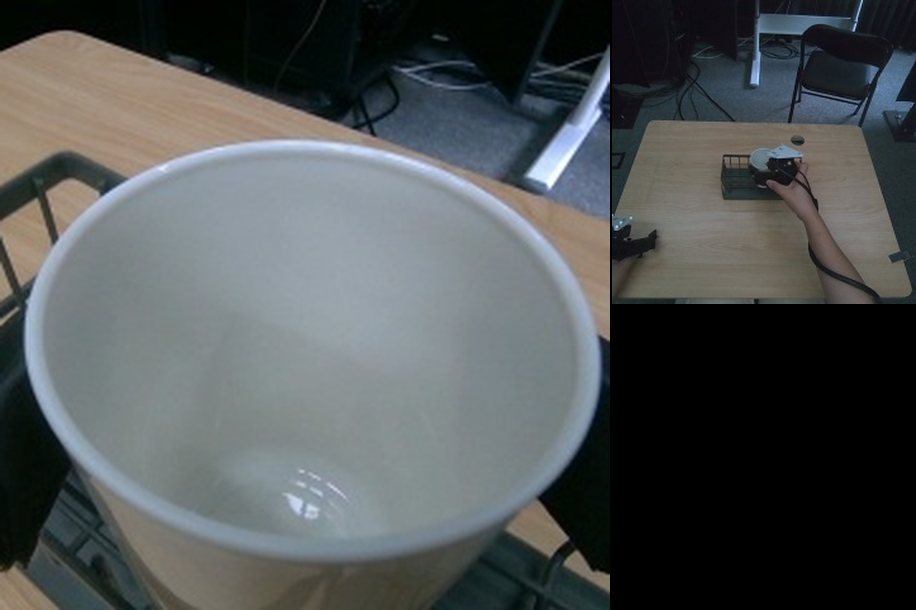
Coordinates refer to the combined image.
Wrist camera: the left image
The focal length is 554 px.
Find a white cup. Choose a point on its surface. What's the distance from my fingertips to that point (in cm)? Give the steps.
Where the fingertips would meet: pixel (271, 346), depth ≈ 11.2 cm
White cup: pixel (314, 370), depth ≈ 11.5 cm
Forward = object depth − fingertip depth = 11.5 − 11.2 = 0.3 cm
Right of the fingertips ≈ 0.9 cm
Down from the fingertips ≈ 0.5 cm
Straight-line distance = √(forward² + right² + down²) = √(0.3² + 0.9² + 0.5²) = 1.1 cm
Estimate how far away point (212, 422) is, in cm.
12.3
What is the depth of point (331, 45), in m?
1.399
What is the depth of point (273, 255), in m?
0.098
